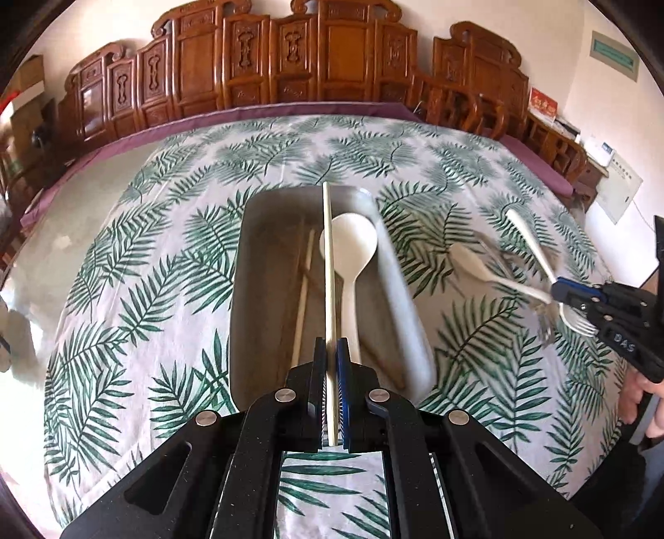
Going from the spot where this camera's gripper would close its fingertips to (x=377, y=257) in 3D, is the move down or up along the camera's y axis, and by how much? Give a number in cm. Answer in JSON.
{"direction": "up", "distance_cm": 5.8}

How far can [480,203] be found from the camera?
0.347 meters

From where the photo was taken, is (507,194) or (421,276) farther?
(507,194)

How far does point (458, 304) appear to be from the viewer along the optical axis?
0.232 meters

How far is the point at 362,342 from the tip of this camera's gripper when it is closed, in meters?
0.079

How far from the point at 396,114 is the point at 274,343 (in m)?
1.088

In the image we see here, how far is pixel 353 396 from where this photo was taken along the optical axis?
0.082 metres

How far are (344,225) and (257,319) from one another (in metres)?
0.121

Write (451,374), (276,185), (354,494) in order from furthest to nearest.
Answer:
(276,185), (451,374), (354,494)

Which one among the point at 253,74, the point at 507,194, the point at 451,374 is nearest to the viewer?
the point at 451,374

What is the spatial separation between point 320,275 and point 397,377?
0.380ft

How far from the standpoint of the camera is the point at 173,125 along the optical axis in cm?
82.9

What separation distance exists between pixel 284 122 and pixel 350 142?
0.609ft

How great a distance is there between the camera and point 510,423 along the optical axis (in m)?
0.160

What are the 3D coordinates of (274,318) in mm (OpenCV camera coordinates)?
(-49, 31, 211)

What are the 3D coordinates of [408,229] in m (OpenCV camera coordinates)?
(0.092, -0.063, 0.291)

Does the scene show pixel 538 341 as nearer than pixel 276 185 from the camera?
Yes

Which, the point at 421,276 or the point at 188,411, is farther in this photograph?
the point at 421,276

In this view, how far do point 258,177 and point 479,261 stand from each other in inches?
12.48

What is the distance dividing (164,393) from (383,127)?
617 millimetres

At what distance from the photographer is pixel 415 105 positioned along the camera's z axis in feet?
3.095

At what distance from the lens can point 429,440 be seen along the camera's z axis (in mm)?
65

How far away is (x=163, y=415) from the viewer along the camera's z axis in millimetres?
152

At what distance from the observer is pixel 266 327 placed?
0.675 feet

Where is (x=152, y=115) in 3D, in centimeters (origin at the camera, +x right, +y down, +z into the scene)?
(-90.2, -84.4, 83.9)

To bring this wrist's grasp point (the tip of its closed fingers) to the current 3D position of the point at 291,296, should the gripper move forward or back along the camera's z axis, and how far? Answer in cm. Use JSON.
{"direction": "forward", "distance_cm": 9.5}

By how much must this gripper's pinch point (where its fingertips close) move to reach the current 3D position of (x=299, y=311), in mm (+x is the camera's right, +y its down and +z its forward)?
(-27, -10, 85)
